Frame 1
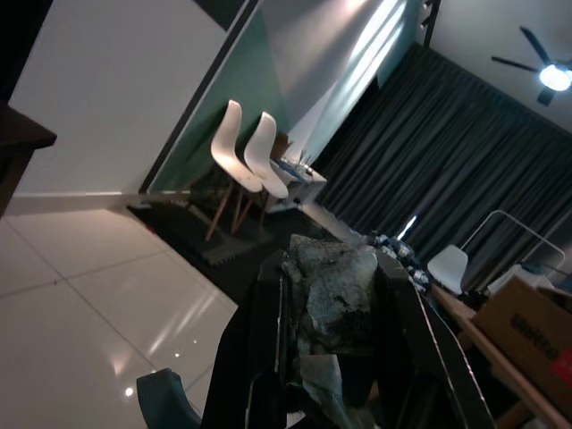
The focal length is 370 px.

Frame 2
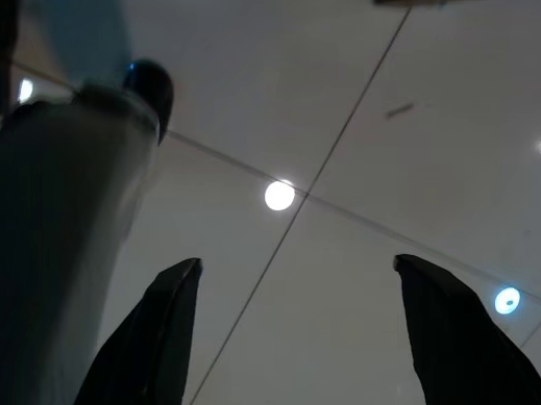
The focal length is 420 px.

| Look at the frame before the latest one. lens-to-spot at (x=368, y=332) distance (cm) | 8 |
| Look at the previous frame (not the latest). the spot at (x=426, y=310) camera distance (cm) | 8 |
